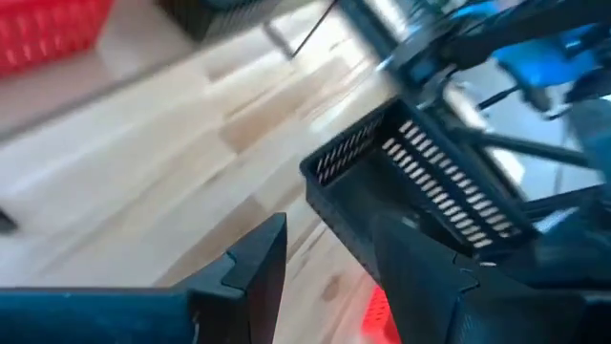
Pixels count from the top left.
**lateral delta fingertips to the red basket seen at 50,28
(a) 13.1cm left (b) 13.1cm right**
(a) 13.1cm left

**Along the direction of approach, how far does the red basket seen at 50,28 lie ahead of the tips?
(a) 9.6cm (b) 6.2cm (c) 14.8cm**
(b) 6.2cm

